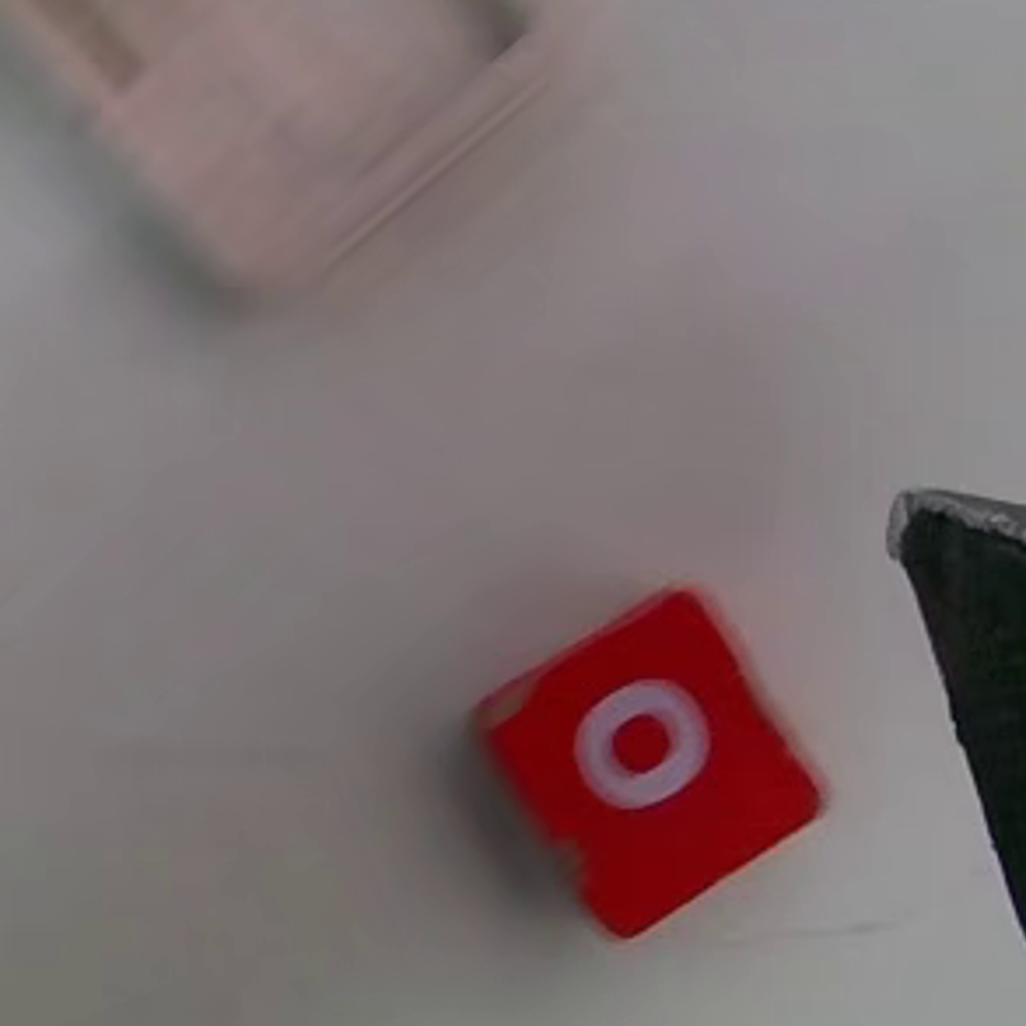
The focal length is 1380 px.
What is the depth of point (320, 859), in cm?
15.8
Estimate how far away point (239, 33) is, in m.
0.175
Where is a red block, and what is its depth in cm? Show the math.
Pixel: (642, 751)
Edges: (577, 646), (722, 877)
Size in pixels = sqrt((722 - 577)**2 + (877 - 646)**2) = 273 px
Actual size ~ 3.0 cm
Depth = focal length * actual size / size in pixels = 1380 * 3.0 / 273 = 15.2 cm
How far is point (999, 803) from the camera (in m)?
0.090
